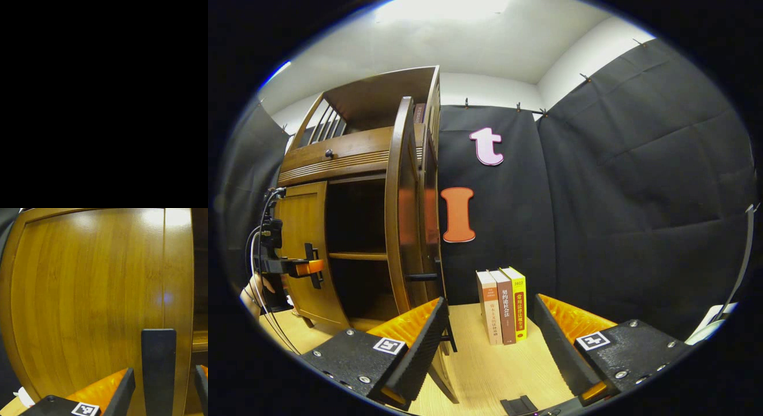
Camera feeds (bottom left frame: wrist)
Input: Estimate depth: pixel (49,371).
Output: 21.0 cm
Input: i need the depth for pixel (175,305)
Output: 15.2 cm
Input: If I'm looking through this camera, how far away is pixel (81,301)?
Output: 17.8 cm
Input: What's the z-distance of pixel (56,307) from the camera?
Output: 18.8 cm
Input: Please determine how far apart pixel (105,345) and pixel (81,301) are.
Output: 6.3 cm
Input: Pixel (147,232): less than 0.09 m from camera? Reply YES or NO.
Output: NO
